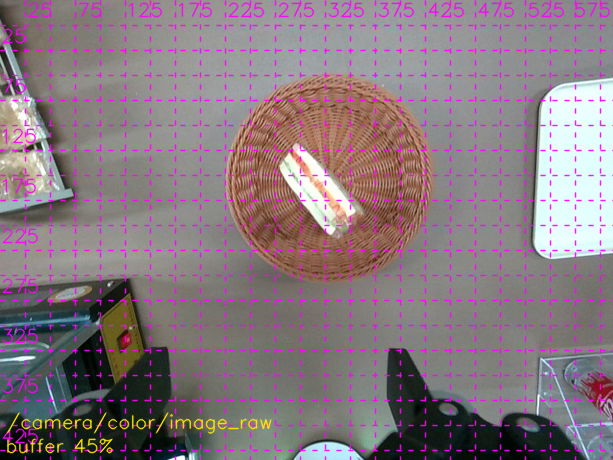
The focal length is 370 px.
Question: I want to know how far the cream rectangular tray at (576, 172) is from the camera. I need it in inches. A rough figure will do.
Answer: 22 inches

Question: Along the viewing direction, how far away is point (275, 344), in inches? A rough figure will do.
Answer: 26 inches

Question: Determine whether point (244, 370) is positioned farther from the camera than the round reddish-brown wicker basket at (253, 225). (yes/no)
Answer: yes

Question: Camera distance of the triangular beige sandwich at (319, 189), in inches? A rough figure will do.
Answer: 19 inches

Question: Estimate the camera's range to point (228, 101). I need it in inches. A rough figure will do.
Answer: 22 inches

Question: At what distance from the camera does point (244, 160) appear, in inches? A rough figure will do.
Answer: 21 inches

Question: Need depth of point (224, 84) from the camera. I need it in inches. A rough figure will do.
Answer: 22 inches

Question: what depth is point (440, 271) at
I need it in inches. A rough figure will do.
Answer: 24 inches

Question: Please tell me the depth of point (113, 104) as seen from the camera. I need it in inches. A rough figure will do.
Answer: 22 inches

